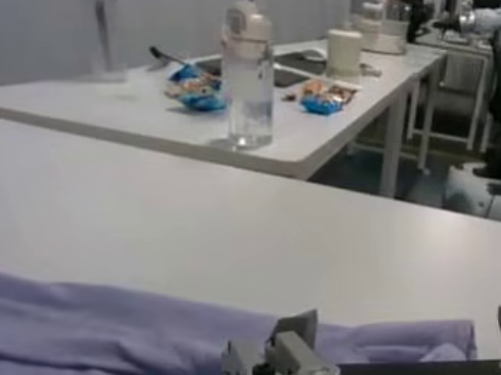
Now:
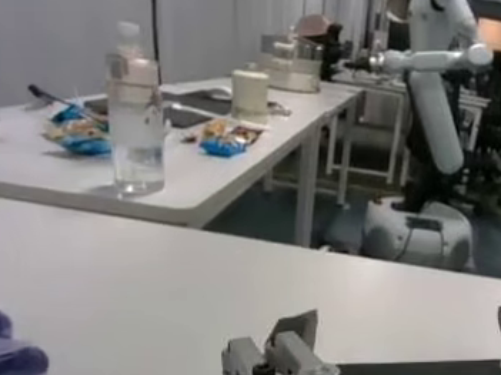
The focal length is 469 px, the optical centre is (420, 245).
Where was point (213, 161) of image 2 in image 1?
[313, 118]
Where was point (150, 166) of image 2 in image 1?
[261, 120]
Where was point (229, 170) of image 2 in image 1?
[328, 127]
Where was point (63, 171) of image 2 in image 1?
[183, 126]
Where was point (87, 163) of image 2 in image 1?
[203, 118]
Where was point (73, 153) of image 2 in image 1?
[191, 109]
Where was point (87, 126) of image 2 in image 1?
[201, 84]
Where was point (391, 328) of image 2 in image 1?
[498, 285]
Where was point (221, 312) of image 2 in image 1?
[334, 260]
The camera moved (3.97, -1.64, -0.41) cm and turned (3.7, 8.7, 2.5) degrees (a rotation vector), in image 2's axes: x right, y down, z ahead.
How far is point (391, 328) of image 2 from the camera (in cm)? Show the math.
In image 1: (498, 285)
Lens distortion: small
Corrected for the turn = (498, 285) rotated by (-3.7, -8.7, -2.5) degrees = (429, 313)
Shift in x = 429 − 391 = 38 px
Pixels from centre = 429 − 420 = 9 px
Depth = (focal length × move right − pixels from centre × move ahead) / shift = (469 × 3.97 − 9 × (-0.41)) / 38 = (1861.93 − (-3.69)) / 38 = 1865.62 / 38 = 49.1 cm
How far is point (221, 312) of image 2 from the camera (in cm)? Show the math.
In image 1: (334, 260)
Lens distortion: small
Corrected for the turn = (334, 260) rotated by (-3.7, -8.7, -2.5) degrees = (259, 297)
Shift in x = 259 − 221 = 38 px
Pixels from centre = 259 − 420 = -161 px
Depth = (focal length × move right − pixels from centre × move ahead) / shift = (469 × 3.97 − (-161) × (-0.41)) / 38 = (1861.93 − 66.01) / 38 = 1795.92 / 38 = 47.3 cm
